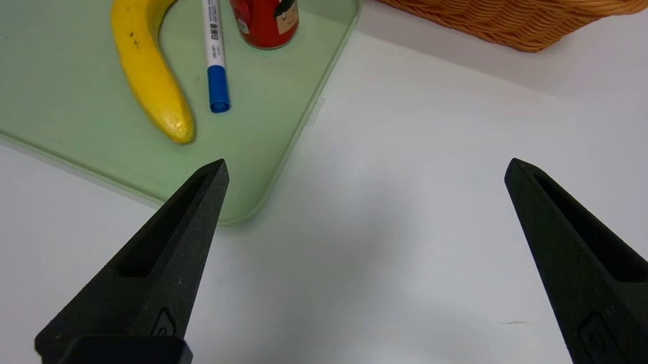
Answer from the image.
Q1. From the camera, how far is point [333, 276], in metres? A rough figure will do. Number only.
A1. 0.25

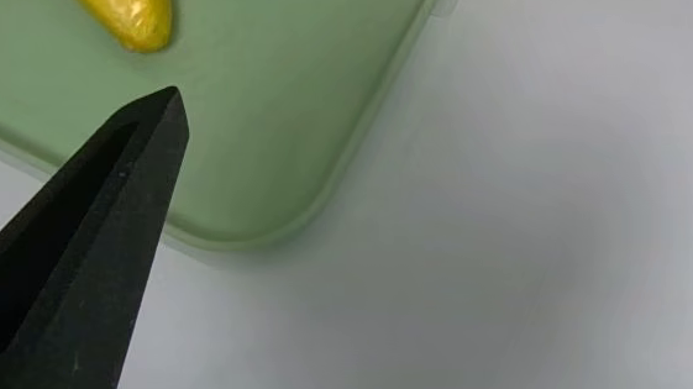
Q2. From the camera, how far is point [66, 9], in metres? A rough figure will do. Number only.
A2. 0.30

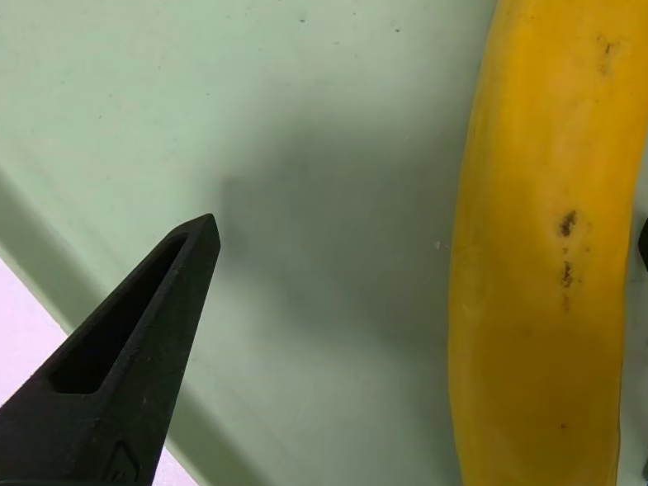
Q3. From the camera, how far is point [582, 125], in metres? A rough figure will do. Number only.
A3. 0.09

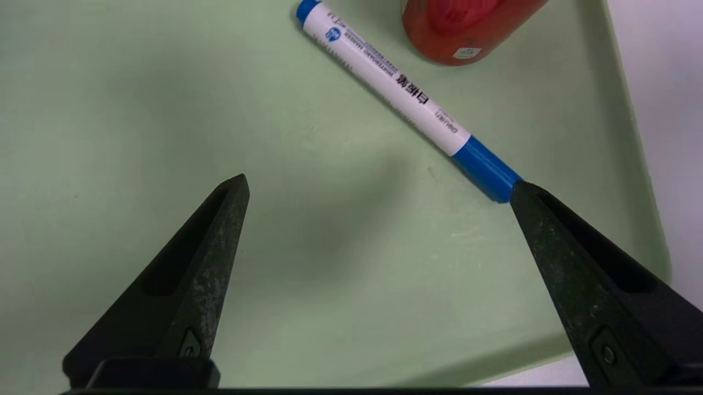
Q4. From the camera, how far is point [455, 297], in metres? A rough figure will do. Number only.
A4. 0.19

